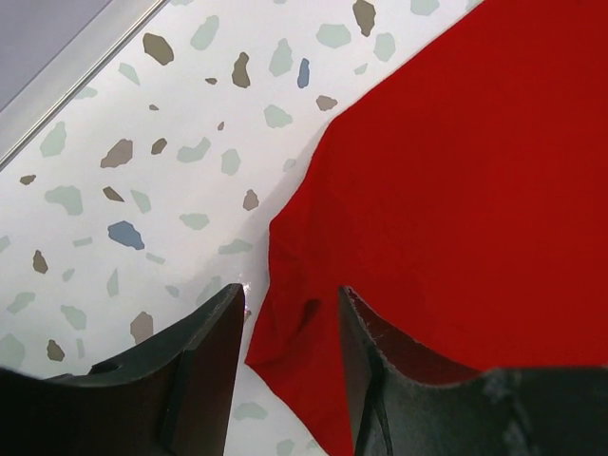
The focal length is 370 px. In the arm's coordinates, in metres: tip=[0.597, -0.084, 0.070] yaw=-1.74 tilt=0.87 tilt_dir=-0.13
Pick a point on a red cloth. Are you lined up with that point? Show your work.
Red cloth: pixel (452, 194)
Where the gripper would land if lowered vertically: (296, 279)
Error right in the image: about 0.083 m
Error up in the image: about 0.046 m
Image right, in the arm's axes = (cos(yaw), sin(yaw)) = (cos(-1.74), sin(-1.74)) = (-0.168, -0.986)
Image up, in the arm's axes = (-sin(yaw), cos(yaw)) = (0.986, -0.168)
Move = error right * image right + error up * image up = 0.083 * (-0.168, -0.986) + 0.046 * (0.986, -0.168) = (0.031, -0.090) m
New position = tip + move = (0.597, -0.084) + (0.031, -0.090) = (0.628, -0.174) m
Length of the move = sqrt(0.031^2 + (-0.090)^2) = 0.095 m
Lined up (within 0.02 m)? 0.095 >= 0.02, so no
